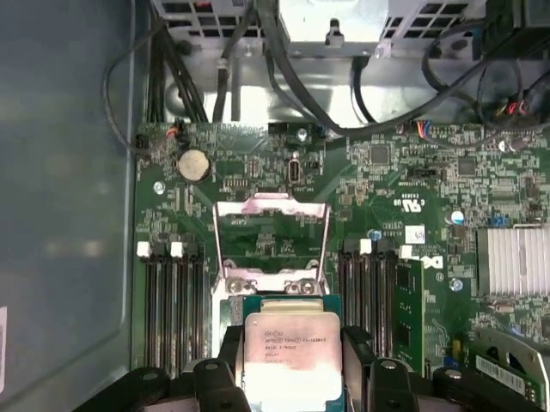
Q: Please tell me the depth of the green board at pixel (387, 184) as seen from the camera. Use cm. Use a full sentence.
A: The depth of the green board at pixel (387, 184) is 22.5 centimeters.
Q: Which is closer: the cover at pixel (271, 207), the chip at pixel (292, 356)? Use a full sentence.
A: Out of the cover at pixel (271, 207) and the chip at pixel (292, 356), closest to the camera is the chip.
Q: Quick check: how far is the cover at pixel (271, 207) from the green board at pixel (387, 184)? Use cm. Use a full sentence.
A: The distance from the cover at pixel (271, 207) to the green board at pixel (387, 184) is 7.7 centimeters.
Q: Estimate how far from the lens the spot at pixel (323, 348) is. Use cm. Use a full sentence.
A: The camera sees the spot at pixel (323, 348) at a depth of 15.1 centimeters.
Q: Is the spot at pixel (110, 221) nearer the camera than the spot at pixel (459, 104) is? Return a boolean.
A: true
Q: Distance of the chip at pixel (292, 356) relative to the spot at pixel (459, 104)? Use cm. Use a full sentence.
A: The segment joining the spot at pixel (459, 104) and the chip at pixel (292, 356) has a length of 20.8 centimeters.
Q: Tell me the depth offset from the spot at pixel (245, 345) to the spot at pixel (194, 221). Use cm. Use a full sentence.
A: Along the depth axis, the spot at pixel (194, 221) lies beyond the spot at pixel (245, 345) by 7.3 centimeters.
